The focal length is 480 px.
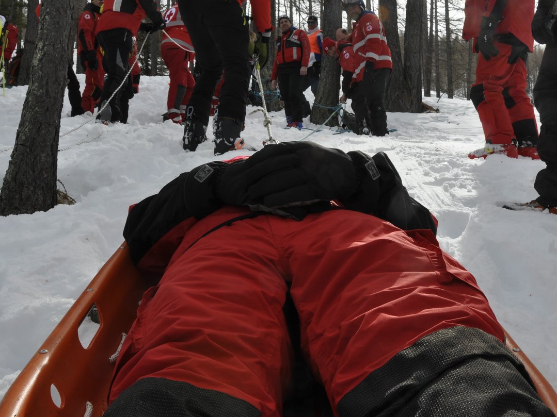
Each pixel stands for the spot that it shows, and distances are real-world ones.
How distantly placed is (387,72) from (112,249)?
5617 mm

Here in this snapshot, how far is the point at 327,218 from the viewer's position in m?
1.49

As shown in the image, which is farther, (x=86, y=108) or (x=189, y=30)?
(x=86, y=108)

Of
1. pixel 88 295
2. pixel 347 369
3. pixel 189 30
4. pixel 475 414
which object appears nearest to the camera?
pixel 475 414

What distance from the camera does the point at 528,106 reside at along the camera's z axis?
401 cm

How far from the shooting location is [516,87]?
3.99m

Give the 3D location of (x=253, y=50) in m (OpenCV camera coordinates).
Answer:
(-0.22, -1.45, 4.32)

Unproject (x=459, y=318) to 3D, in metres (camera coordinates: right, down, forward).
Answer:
(0.41, 0.25, 1.06)

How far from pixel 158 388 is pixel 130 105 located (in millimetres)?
8008

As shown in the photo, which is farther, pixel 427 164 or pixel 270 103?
pixel 270 103

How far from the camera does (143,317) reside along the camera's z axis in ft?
4.35

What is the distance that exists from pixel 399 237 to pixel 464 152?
3.69 meters

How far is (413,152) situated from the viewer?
4.57 metres

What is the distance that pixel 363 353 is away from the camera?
1.06 metres

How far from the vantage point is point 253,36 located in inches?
248

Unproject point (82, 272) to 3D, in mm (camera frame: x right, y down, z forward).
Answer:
(-847, 278, 2131)

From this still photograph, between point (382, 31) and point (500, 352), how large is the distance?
21.8 feet

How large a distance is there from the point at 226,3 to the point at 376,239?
2909 mm

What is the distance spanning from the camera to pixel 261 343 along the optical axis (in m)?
1.16

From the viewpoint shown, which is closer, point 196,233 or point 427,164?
point 196,233

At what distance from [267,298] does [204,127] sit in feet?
10.3

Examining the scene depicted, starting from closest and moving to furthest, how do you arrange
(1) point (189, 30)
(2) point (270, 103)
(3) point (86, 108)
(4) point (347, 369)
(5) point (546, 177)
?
(4) point (347, 369)
(5) point (546, 177)
(1) point (189, 30)
(3) point (86, 108)
(2) point (270, 103)

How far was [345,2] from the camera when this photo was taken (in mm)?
6864
